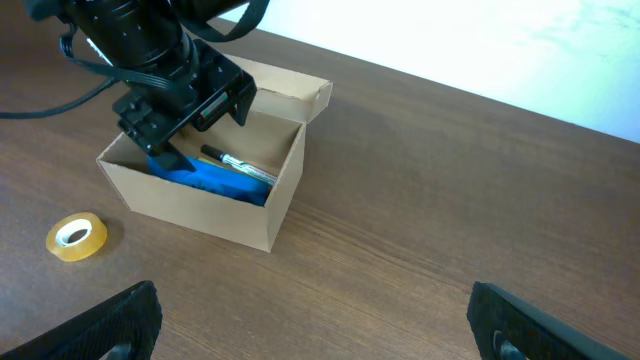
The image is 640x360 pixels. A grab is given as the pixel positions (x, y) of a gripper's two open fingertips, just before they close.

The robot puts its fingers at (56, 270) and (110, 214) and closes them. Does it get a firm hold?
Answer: No

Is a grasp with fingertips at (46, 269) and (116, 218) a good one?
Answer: No

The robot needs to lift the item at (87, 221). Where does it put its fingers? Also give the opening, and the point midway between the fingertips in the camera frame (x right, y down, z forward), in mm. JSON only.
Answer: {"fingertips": [[49, 225], [109, 253]], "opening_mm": 89, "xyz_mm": [-284, 72, 383]}

